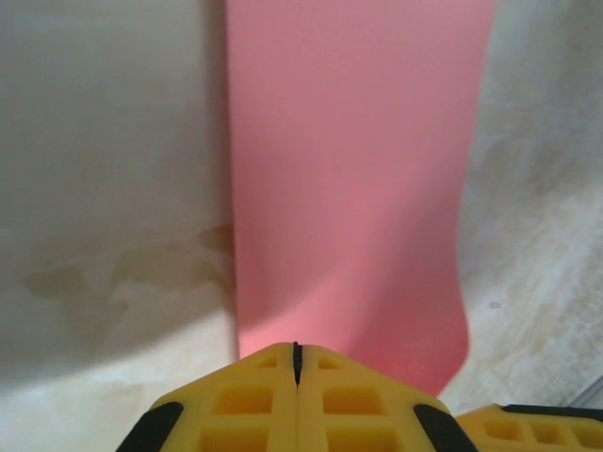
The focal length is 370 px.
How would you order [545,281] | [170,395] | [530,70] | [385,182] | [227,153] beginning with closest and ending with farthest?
1. [170,395]
2. [227,153]
3. [385,182]
4. [530,70]
5. [545,281]

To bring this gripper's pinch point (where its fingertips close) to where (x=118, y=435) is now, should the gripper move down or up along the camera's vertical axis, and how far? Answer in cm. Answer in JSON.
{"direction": "down", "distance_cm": 2.2}

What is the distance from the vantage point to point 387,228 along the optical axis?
5.16 inches

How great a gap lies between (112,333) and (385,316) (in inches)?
4.09

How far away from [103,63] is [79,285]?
1.81 inches

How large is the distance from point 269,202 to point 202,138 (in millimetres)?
26

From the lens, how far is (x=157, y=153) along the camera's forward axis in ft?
0.26

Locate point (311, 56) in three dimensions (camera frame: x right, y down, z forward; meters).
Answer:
(0.004, -0.042, 0.090)

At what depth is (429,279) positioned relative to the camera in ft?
0.52

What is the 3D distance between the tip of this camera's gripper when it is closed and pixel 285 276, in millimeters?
27

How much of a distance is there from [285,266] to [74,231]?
56 millimetres

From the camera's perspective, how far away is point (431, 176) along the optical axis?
0.13 meters

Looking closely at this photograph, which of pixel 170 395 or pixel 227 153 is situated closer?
pixel 170 395

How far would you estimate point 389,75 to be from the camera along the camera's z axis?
0.11 meters

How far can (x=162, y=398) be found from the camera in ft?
0.22

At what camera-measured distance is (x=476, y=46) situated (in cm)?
12.2

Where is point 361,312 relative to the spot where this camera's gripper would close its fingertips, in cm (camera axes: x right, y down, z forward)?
(2.4, -0.3, 4.7)

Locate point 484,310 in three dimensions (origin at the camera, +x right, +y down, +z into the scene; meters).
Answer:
(0.104, 0.045, 0.202)

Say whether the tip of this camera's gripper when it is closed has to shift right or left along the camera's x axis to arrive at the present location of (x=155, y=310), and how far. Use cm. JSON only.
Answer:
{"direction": "left", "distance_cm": 3.6}

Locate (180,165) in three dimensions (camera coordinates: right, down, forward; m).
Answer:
(-0.026, -0.014, 0.083)

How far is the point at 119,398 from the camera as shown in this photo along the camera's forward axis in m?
0.10

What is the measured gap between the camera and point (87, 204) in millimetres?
75

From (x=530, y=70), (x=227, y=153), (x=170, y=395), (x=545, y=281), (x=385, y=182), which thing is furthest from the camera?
(x=545, y=281)

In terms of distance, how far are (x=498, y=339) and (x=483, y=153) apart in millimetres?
142

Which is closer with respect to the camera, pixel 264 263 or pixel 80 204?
pixel 80 204

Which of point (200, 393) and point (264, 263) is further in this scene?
point (264, 263)

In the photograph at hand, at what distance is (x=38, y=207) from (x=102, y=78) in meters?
0.03
